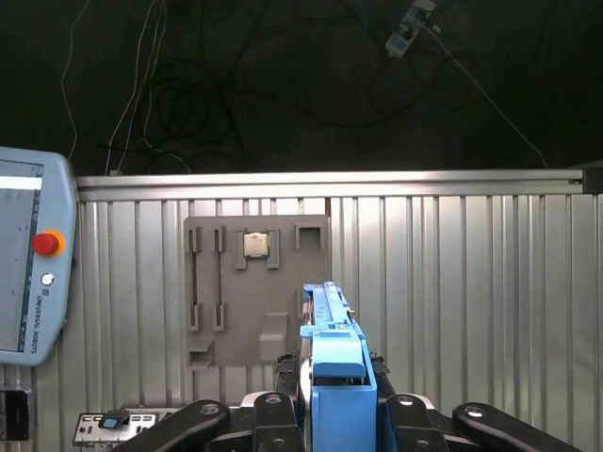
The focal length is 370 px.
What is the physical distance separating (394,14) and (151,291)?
132.1 cm

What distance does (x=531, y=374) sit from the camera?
0.551 metres

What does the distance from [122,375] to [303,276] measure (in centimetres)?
30.6

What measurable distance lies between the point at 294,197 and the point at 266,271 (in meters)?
0.115

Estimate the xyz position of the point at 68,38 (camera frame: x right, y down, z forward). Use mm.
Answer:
(-891, -736, 1408)

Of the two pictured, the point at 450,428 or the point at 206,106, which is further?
the point at 206,106

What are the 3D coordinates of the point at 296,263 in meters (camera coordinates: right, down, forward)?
(-0.008, 0.047, 0.536)

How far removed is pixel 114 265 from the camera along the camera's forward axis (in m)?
0.543

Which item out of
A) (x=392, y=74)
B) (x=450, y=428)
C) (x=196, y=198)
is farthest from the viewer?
(x=392, y=74)

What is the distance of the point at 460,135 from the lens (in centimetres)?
138.0

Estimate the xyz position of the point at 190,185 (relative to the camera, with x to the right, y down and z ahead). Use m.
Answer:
(-0.161, -0.065, 0.542)

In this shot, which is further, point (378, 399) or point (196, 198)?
point (196, 198)

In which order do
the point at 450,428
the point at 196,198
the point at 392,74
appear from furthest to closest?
1. the point at 392,74
2. the point at 196,198
3. the point at 450,428

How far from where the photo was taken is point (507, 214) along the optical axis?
548mm

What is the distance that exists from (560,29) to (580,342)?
1.339 m

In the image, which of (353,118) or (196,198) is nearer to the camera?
(196,198)

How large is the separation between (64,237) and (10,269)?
0.296 feet

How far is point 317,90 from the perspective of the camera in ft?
4.508

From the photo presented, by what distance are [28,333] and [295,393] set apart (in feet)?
1.763

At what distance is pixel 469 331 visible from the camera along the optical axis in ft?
1.801

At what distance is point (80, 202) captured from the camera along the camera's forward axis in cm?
54.2

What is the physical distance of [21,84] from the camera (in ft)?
4.631

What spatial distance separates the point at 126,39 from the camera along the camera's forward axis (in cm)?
139.8
